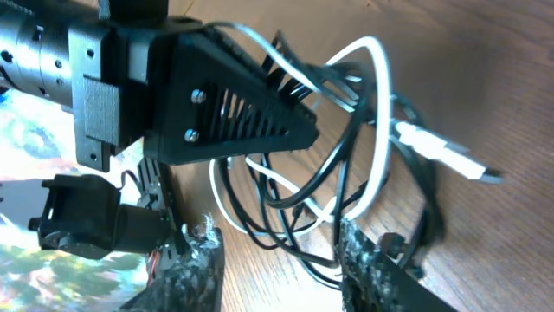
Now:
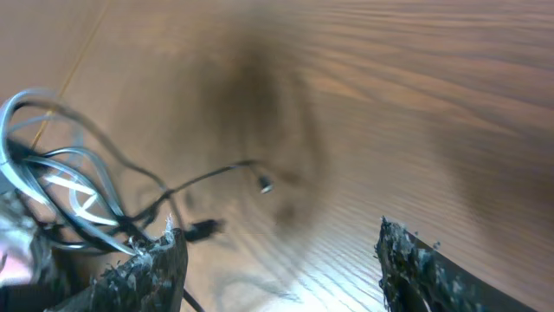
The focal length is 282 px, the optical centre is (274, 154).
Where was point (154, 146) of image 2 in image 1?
hidden
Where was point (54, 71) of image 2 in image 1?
out of view
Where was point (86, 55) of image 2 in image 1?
out of view
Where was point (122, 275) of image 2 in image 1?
on the gripper
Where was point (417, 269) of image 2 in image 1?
on the gripper
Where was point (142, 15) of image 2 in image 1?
out of view
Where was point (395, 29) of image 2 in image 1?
out of view
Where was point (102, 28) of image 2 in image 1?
out of view
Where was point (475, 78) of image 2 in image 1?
out of view
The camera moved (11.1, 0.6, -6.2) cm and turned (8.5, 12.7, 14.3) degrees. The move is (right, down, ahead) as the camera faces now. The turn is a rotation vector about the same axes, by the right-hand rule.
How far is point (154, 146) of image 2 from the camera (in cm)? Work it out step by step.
Match in image 1: hidden, so can't triangulate
Depth by eye ~ 42.3 cm
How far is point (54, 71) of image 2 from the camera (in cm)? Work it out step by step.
Match in image 1: out of view, so can't triangulate
Depth by eye ~ 75.9 cm
